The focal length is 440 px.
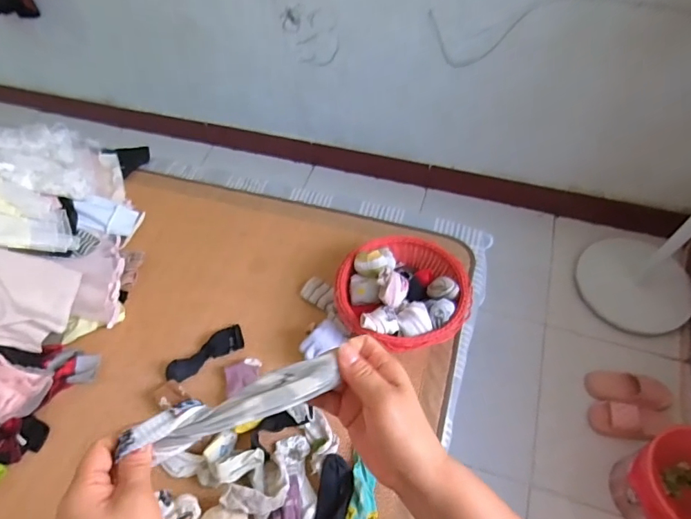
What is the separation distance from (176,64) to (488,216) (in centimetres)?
136.4

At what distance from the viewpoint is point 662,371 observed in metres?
1.360

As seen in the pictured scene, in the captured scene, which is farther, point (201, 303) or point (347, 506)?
point (201, 303)

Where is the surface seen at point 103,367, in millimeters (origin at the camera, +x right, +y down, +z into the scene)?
(-542, 240, 974)

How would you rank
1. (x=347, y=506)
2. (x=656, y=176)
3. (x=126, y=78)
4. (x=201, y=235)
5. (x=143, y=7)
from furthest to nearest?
(x=126, y=78) → (x=143, y=7) → (x=656, y=176) → (x=201, y=235) → (x=347, y=506)

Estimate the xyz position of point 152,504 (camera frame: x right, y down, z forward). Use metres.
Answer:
(-0.139, 0.176, 0.314)

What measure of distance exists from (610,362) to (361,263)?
3.366ft

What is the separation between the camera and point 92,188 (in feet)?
3.736

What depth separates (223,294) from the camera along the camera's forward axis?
3.490 feet

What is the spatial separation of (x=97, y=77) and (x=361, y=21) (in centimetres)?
122.7

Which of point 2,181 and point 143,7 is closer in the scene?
point 2,181

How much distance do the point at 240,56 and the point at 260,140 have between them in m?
0.431

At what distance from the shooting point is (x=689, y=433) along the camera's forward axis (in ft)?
3.514

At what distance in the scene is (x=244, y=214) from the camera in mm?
1193

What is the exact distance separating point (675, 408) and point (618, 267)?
1.640 ft

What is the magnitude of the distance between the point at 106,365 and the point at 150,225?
1.236 ft

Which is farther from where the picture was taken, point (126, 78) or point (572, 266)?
point (126, 78)

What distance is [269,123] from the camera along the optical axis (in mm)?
1846

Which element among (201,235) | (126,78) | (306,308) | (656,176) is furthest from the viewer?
(126,78)

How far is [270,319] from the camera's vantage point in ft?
3.359

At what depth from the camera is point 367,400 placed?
0.342 m

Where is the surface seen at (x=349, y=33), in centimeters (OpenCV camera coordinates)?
(1.3, -70.1, 136.8)

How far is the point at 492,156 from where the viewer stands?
163.8 cm
